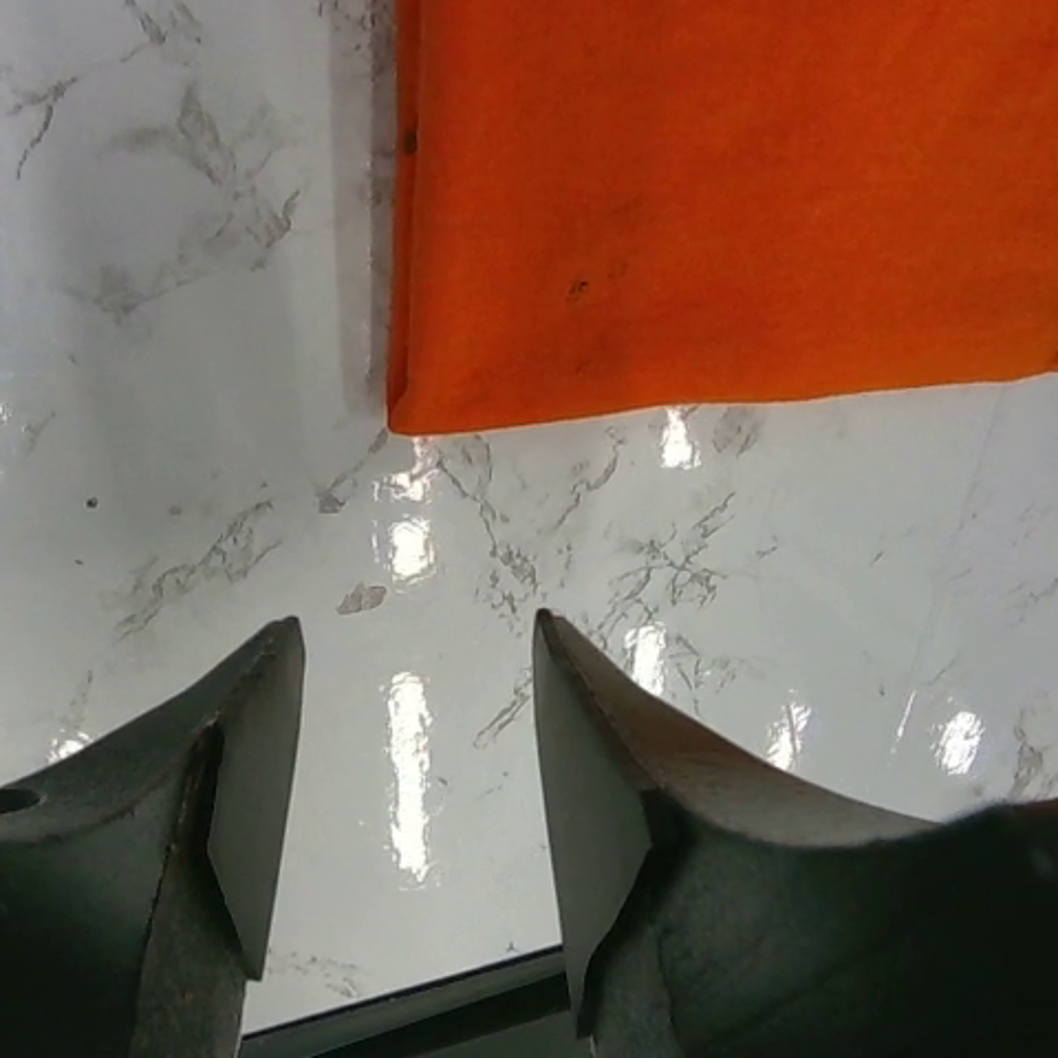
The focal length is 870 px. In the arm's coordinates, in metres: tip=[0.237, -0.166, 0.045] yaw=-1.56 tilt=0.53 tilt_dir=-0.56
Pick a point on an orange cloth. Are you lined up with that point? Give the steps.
Orange cloth: at (666, 199)
Where the gripper would land: (361, 551)
Gap right in the image ≈ 0.055 m
Gap up in the image ≈ 0.069 m
Image right, in the arm's axes = (cos(yaw), sin(yaw)) = (cos(-1.56), sin(-1.56)) = (0.011, -1.000)
Image up, in the arm's axes = (-sin(yaw), cos(yaw)) = (1.000, 0.011)
Move = gap right × image right + gap up × image up = 0.055 × (0.011, -1.000) + 0.069 × (1.000, 0.011) = (0.070, -0.054) m
Target = tip + move = (0.237, -0.166) + (0.070, -0.054) = (0.307, -0.220) m
Distance to move = √(0.070² + (-0.054)²) = 0.088 m
Lined up (within 0.02 m)? 0.088 ≥ 0.02, so no
